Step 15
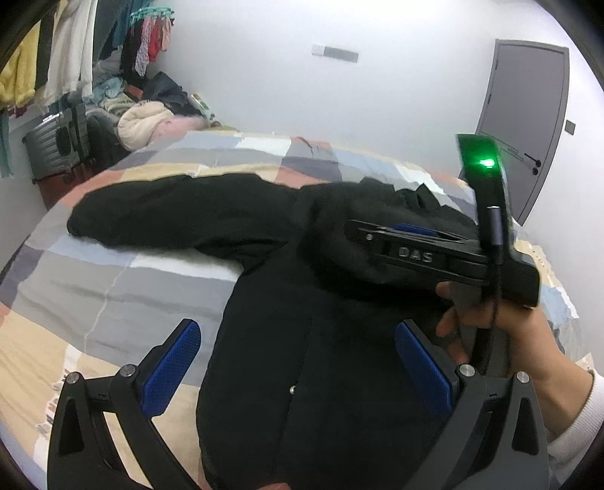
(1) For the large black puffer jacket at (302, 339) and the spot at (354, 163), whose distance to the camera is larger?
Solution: the spot at (354, 163)
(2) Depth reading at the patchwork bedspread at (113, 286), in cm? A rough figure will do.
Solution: around 26 centimetres
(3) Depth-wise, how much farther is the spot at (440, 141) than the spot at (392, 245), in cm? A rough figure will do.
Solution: around 143 centimetres
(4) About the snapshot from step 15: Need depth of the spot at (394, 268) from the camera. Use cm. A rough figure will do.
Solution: around 25 centimetres
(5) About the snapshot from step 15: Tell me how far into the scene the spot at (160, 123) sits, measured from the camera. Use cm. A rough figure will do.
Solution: around 121 centimetres
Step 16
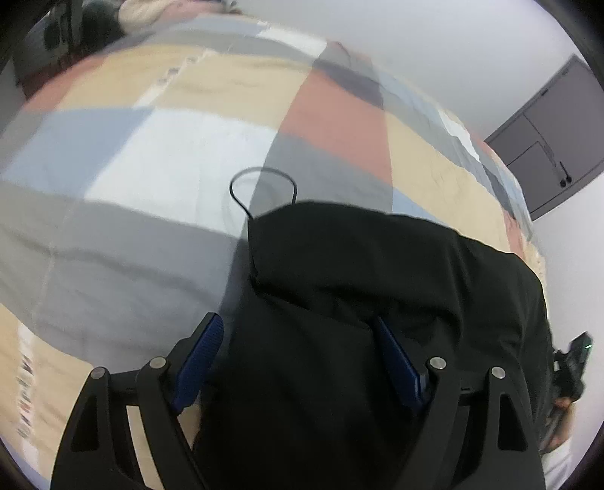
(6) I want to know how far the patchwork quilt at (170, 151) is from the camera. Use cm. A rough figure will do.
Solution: around 18 centimetres
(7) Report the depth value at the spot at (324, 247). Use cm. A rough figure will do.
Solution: around 12 centimetres
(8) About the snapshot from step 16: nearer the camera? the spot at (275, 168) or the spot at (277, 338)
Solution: the spot at (277, 338)
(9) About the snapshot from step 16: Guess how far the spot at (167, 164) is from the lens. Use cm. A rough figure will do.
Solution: around 18 centimetres
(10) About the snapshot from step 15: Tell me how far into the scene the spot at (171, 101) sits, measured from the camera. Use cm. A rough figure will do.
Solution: around 125 centimetres
